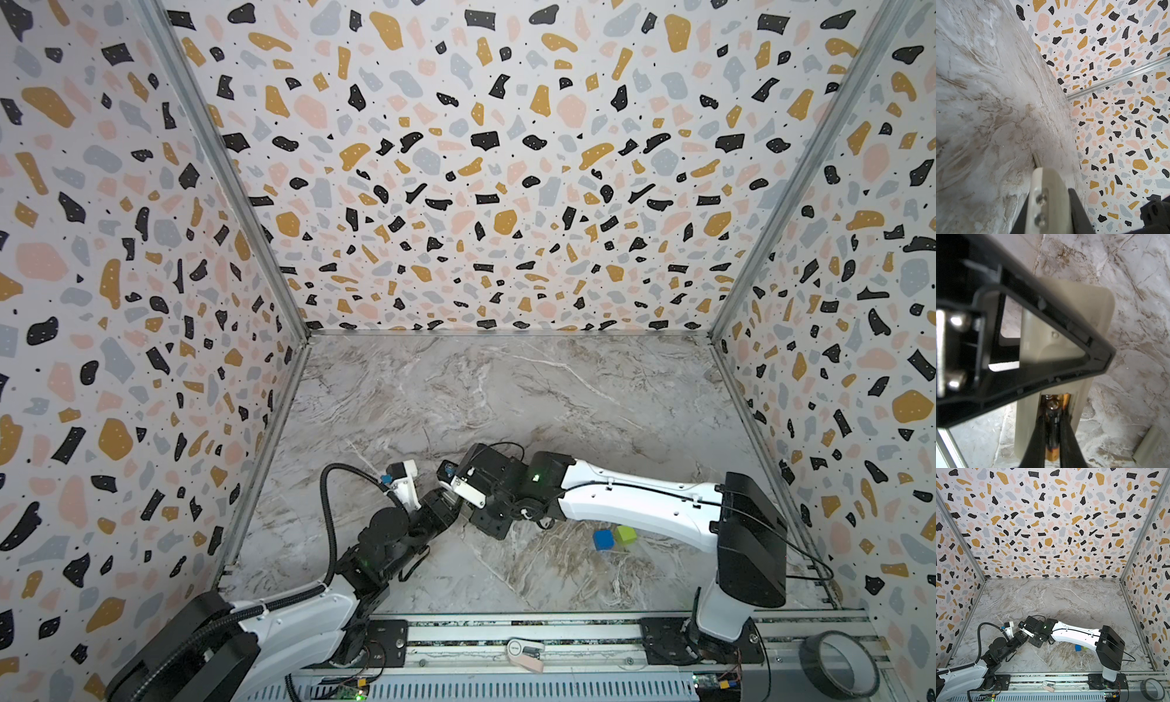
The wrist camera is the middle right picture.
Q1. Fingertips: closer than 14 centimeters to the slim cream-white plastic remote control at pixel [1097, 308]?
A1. Yes.

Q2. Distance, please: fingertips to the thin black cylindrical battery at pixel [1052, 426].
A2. Distance is 1.0 centimeters.

